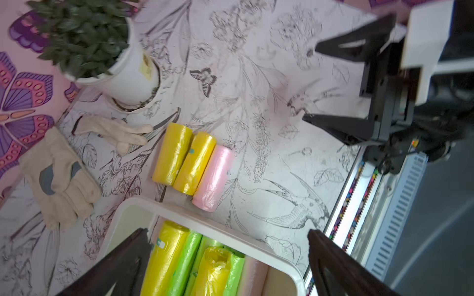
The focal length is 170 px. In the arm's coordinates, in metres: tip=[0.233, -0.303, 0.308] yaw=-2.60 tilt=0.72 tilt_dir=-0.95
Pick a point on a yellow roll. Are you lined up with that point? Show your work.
Yellow roll: at (190, 175)
Where the gripper would land if lowered vertically: (239, 202)
Error right in the image ~ -0.103 m
Error up in the image ~ 0.056 m
Image right, in the arm's axes = (cos(yaw), sin(yaw)) = (cos(-2.60), sin(-2.60)) = (-0.857, -0.516)
Image up, in the arm's axes = (-sin(yaw), cos(yaw)) = (0.516, -0.857)
Move = error right * image right + error up * image up = -0.103 * (-0.857, -0.516) + 0.056 * (0.516, -0.857) = (0.117, 0.005) m
New position = tip + move = (0.233, -0.303) + (0.117, 0.005) = (0.350, -0.298) m
Distance to move = sqrt(0.117**2 + 0.005**2) = 0.117 m
Lined up (within 0.02 m)? 0.117 >= 0.02, so no
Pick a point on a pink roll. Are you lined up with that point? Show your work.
Pink roll: at (206, 197)
Where the gripper would land if lowered vertically: (239, 202)
Error right in the image ~ -0.066 m
Error up in the image ~ 0.012 m
Image right, in the arm's axes = (cos(yaw), sin(yaw)) = (cos(-2.60), sin(-2.60)) = (-0.857, -0.516)
Image up, in the arm's axes = (-sin(yaw), cos(yaw)) = (0.516, -0.857)
Move = error right * image right + error up * image up = -0.066 * (-0.857, -0.516) + 0.012 * (0.516, -0.857) = (0.063, 0.024) m
New position = tip + move = (0.233, -0.303) + (0.063, 0.024) = (0.296, -0.279) m
Distance to move = sqrt(0.063**2 + 0.024**2) = 0.067 m
Lined up (within 0.02 m)? 0.067 >= 0.02, so no
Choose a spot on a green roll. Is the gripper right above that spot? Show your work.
Green roll: at (178, 281)
Where the gripper would land if lowered vertically: (239, 202)
Error right in the image ~ -0.115 m
Error up in the image ~ -0.128 m
Image right, in the arm's axes = (cos(yaw), sin(yaw)) = (cos(-2.60), sin(-2.60)) = (-0.857, -0.516)
Image up, in the arm's axes = (-sin(yaw), cos(yaw)) = (0.516, -0.857)
Move = error right * image right + error up * image up = -0.115 * (-0.857, -0.516) + (-0.128) * (0.516, -0.857) = (0.033, 0.169) m
New position = tip + move = (0.233, -0.303) + (0.033, 0.169) = (0.266, -0.134) m
Distance to move = sqrt(0.033**2 + 0.169**2) = 0.172 m
Lined up (within 0.02 m)? 0.172 >= 0.02, so no
